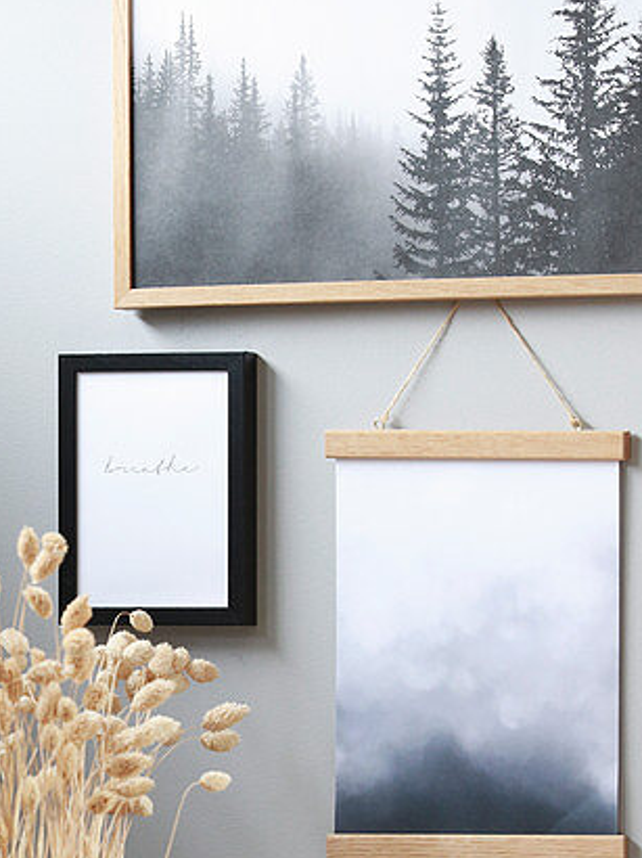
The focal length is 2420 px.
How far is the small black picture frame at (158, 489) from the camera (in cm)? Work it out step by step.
Endpoints: (158, 354), (158, 625)
Real span ≈ 24.5 cm
Span in pixels = 625 - 354 = 271 px
Distance from the camera = focal length * real span / span in pixels = 2420 * 24.5 / 271 = 218.8 cm
